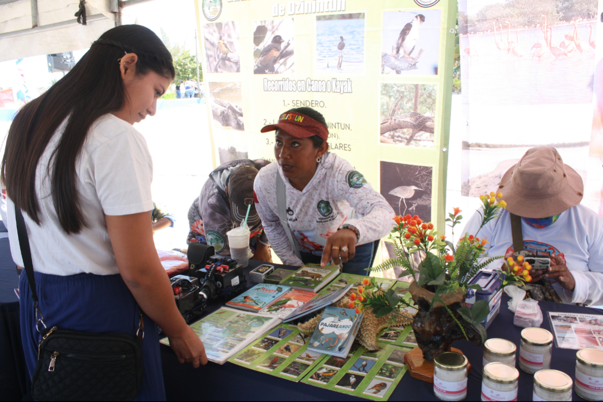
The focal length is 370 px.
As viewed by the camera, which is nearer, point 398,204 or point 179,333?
point 179,333

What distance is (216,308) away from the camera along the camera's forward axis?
1.52 metres

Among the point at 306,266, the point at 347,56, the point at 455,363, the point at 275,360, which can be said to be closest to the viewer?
the point at 455,363

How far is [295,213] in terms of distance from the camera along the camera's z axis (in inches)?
84.5

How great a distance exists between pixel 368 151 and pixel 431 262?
1.77 meters

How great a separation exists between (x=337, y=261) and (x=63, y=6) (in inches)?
148

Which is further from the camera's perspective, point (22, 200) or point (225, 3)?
point (225, 3)

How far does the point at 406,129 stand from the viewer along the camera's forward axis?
2465mm

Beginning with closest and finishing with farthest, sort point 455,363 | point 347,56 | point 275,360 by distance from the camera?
point 455,363 < point 275,360 < point 347,56

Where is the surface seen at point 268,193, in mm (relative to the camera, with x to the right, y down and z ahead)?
(-196, -42, 2195)

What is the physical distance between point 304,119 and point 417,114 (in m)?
0.84

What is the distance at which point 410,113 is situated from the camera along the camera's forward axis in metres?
2.43

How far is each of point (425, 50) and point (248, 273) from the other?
67.6 inches

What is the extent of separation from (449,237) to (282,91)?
5.44ft

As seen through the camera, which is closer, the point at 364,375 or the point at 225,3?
the point at 364,375

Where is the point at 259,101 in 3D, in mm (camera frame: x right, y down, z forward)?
(-342, -807, 3033)

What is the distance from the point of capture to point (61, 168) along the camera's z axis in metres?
0.87

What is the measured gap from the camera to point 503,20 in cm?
213

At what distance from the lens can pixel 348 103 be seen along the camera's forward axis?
265 cm

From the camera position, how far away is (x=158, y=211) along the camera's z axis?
9.99ft

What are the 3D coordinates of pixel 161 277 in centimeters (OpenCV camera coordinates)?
(-36, 20, 97)

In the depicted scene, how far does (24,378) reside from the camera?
1641 mm

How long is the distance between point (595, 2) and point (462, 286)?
187cm
